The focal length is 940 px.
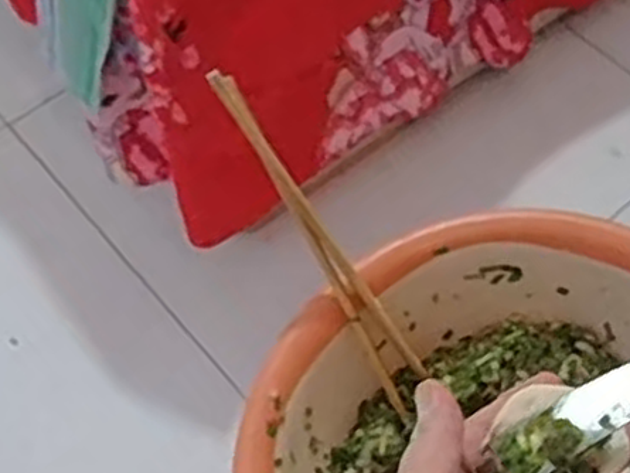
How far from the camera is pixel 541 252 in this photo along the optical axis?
1.768 feet

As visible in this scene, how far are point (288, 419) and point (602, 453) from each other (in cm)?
21.6

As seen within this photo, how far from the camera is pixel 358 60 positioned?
37.29 inches

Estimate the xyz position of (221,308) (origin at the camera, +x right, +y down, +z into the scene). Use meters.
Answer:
(-0.093, 0.078, 1.029)

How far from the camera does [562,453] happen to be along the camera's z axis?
318 millimetres

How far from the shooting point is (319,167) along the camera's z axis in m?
1.008

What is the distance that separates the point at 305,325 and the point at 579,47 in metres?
0.732

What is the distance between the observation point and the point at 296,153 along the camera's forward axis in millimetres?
966

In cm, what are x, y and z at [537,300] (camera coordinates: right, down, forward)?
(13.9, 4.0, 56.8)

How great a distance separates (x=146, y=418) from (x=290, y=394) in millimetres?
488

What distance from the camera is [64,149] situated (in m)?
1.184

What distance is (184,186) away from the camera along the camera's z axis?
2.867ft

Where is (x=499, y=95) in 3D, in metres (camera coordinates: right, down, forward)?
(0.226, -0.170, 1.126)

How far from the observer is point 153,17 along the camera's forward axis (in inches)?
30.04

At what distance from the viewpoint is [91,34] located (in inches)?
31.17

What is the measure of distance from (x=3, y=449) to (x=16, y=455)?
0.015m
